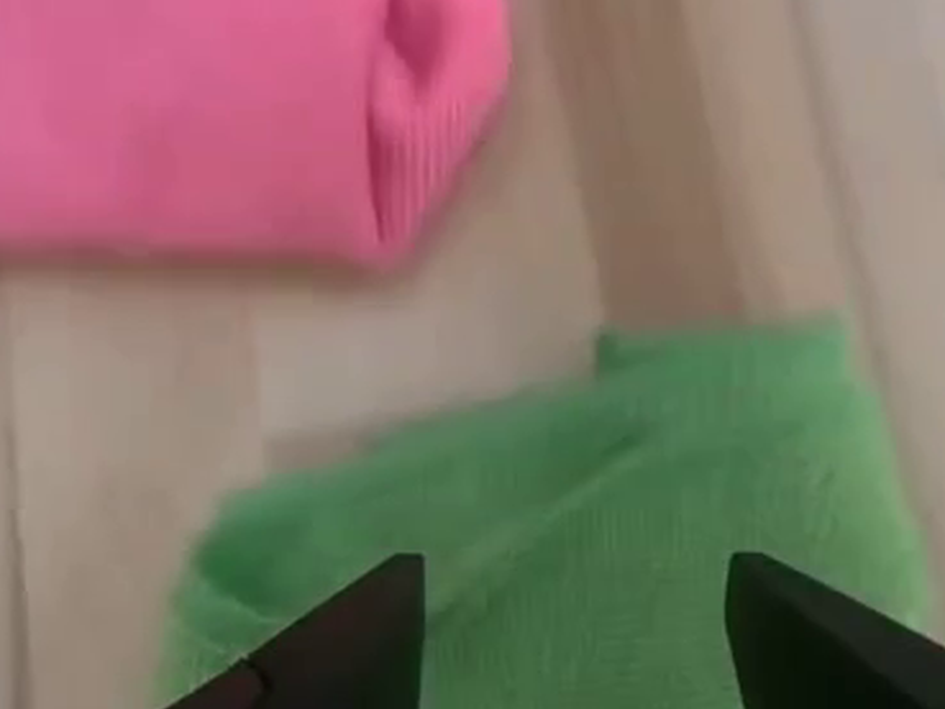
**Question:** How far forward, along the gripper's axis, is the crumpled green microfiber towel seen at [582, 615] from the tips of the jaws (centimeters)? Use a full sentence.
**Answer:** In the pointing direction, the distance still to close between the jaws and the crumpled green microfiber towel seen at [582, 615] is 2.7 centimeters.

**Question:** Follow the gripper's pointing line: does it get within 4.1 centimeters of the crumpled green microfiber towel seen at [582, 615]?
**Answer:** yes

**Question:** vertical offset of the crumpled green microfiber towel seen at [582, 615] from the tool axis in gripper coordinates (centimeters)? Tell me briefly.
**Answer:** Move 2.1 centimeters down.

